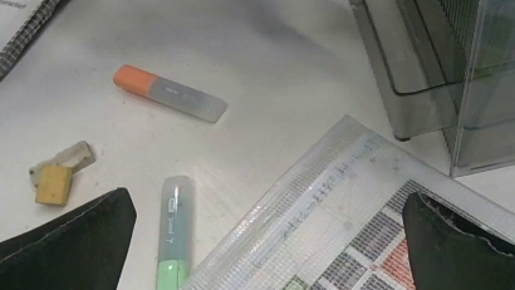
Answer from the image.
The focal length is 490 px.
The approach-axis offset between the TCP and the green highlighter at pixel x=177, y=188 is 14.5 centimeters.
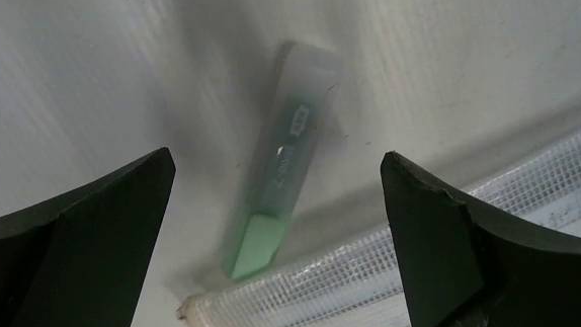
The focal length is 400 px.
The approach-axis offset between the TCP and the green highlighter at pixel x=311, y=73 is 3.2 centimeters.
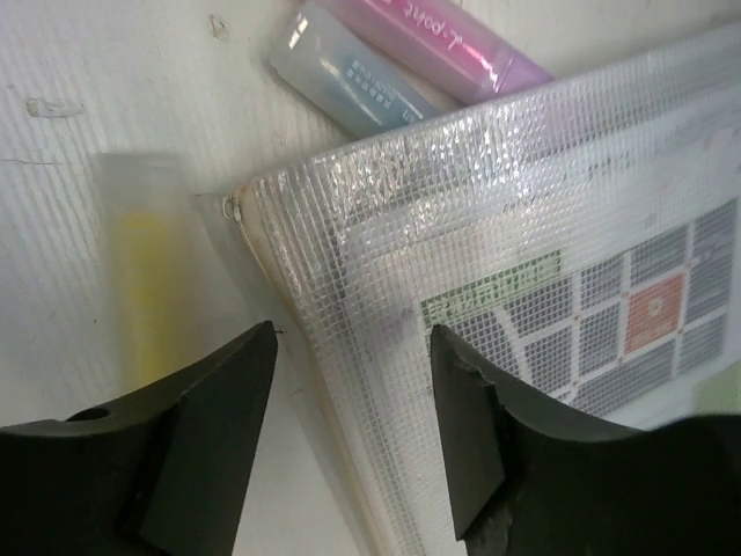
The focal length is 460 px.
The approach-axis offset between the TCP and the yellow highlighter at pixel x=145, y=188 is 2.8 centimeters.
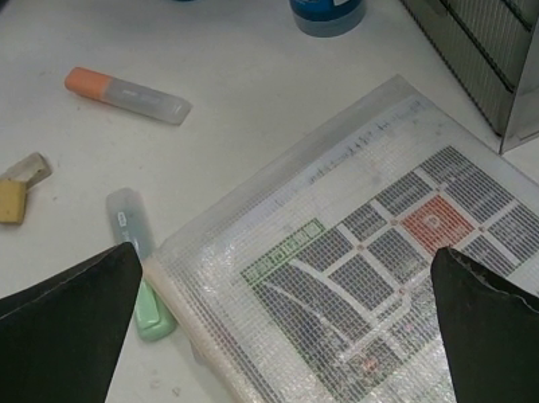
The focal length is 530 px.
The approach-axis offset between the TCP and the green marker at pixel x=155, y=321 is 7.5 centimeters.
